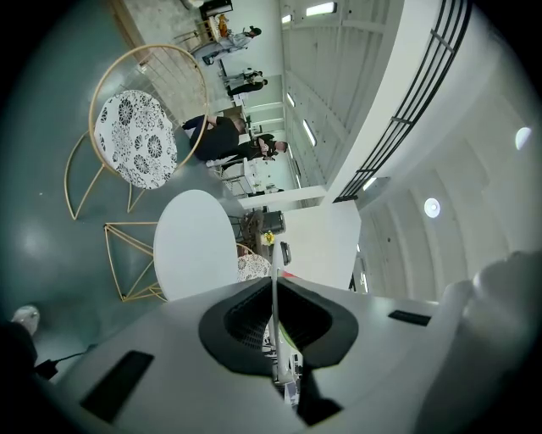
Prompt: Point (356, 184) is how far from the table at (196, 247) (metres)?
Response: 4.116 metres

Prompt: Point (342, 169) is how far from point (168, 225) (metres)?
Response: 2.842 metres

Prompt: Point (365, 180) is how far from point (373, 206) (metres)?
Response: 2.197 metres

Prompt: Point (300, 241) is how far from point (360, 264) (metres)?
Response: 4.282 metres

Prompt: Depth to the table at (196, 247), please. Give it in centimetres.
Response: 38.4 centimetres

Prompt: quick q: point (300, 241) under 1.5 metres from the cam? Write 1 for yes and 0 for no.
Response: 0

